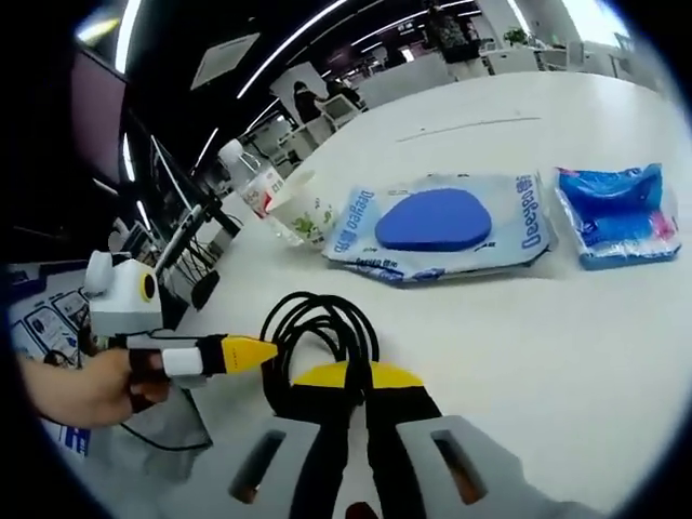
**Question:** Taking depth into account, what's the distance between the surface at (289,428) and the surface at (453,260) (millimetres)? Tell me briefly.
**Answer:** Straight-line distance, the surface at (289,428) to the surface at (453,260): 150 mm.

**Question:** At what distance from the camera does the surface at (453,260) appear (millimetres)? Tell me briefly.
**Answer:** In this image, the depth of the surface at (453,260) is roughly 159 mm.

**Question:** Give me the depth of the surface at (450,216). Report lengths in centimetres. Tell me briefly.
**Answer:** Seen from the camera, the surface at (450,216) lies at a depth of 18.2 cm.

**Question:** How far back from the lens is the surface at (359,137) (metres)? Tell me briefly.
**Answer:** The estimated depth of the surface at (359,137) from the camera is 0.592 m.

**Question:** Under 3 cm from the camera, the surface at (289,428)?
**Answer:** nope

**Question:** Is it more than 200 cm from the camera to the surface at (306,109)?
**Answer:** yep

